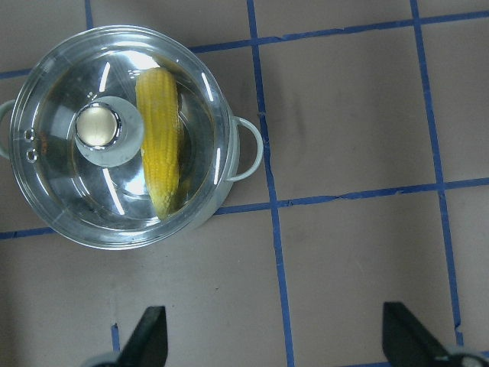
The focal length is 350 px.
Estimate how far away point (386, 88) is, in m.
0.500
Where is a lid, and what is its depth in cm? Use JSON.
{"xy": [82, 121], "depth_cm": 31.8}
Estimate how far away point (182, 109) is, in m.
0.452
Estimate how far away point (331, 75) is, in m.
0.503
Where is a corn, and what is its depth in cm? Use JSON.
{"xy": [157, 99], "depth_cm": 41.2}
